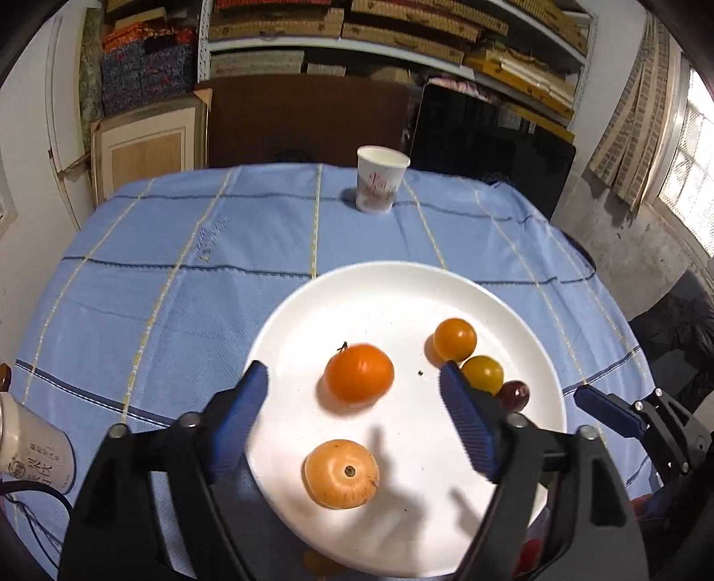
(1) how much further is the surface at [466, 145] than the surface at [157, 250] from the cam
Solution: Around 74.2 centimeters, I think.
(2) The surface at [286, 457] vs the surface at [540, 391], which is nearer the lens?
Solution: The surface at [286, 457], I think.
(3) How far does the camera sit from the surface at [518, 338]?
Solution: Close to 22.5 centimeters.
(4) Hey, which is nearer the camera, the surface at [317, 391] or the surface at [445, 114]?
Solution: The surface at [317, 391], by the look of it.
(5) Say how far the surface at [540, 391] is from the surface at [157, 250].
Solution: It's about 43.5 centimeters.
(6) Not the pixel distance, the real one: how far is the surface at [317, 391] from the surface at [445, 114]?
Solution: I get 116.5 centimeters.
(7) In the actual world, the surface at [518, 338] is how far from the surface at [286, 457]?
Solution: Looks like 22.1 centimeters.
